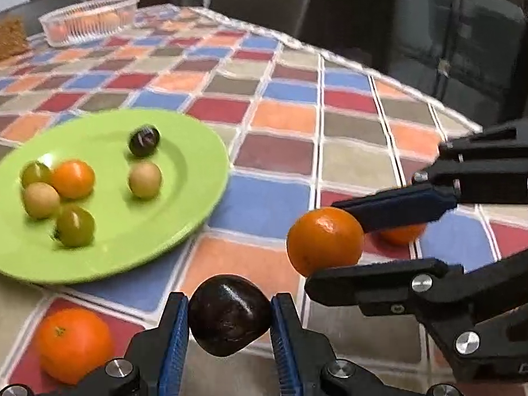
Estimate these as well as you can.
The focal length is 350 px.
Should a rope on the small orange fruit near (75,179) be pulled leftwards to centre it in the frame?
no
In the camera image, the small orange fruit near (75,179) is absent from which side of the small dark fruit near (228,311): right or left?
right
